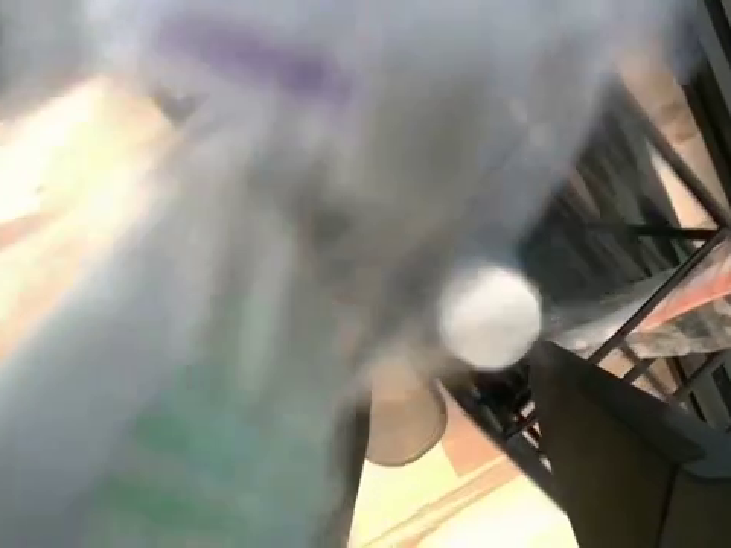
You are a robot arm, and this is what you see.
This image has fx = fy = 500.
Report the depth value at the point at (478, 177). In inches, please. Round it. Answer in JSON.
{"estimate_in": 8}
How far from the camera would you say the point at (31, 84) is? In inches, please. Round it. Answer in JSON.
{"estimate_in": 8}
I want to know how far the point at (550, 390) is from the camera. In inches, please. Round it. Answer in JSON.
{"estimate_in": 4}
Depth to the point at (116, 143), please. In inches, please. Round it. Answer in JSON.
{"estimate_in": 8}
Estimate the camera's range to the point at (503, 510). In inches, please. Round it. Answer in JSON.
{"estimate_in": 9}
